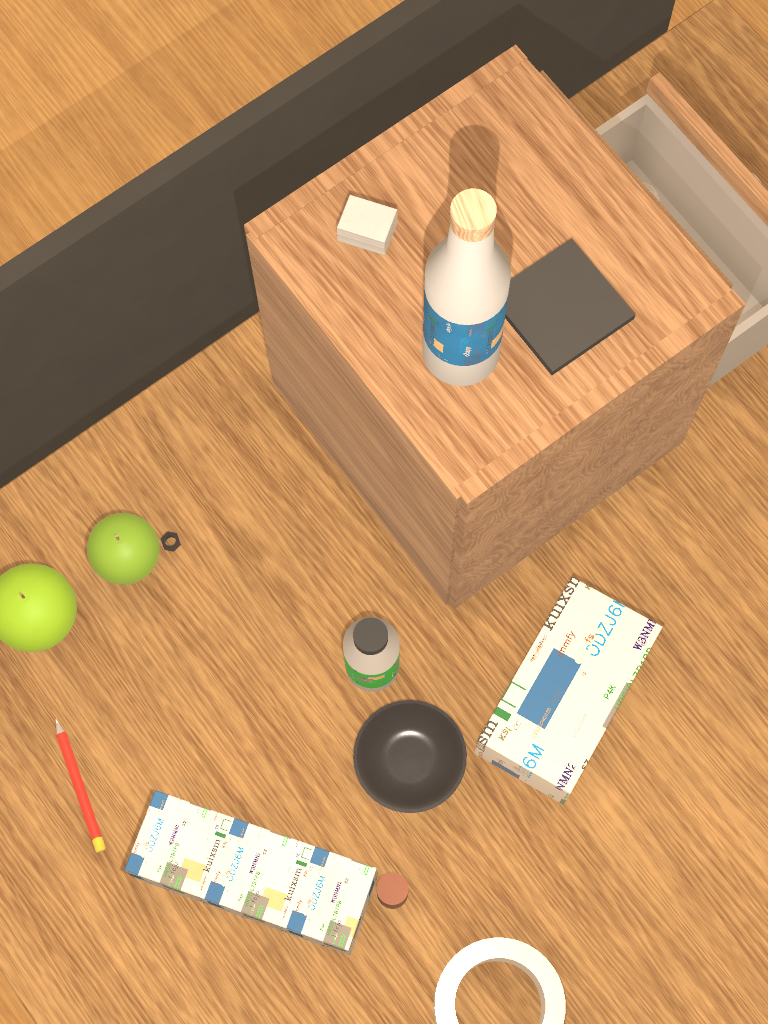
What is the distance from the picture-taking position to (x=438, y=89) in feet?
5.607

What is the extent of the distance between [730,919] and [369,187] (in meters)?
0.704

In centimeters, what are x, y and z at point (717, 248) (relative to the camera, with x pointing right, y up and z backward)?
(32.3, 25.6, -168.0)

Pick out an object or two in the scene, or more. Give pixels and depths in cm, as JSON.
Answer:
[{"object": "box", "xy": [567, 690], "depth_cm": 151.1}, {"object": "tile", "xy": [564, 307], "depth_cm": 134.2}]

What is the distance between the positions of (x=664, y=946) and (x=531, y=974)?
0.409ft

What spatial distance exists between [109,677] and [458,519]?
410 mm

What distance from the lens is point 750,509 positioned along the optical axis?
163.0 centimetres

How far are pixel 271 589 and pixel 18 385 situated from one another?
311 millimetres

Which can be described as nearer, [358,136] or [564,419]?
[564,419]

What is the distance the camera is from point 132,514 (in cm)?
158.7

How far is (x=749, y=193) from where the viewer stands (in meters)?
1.575

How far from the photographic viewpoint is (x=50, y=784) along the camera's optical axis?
5.104 ft

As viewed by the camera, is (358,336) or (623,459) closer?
(358,336)

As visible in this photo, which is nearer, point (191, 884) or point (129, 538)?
point (191, 884)

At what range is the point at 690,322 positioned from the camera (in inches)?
52.99

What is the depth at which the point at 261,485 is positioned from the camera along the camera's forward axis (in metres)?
1.641

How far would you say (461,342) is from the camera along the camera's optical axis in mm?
1252

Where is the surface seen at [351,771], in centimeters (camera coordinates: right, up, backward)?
(-2.9, -23.3, -155.7)
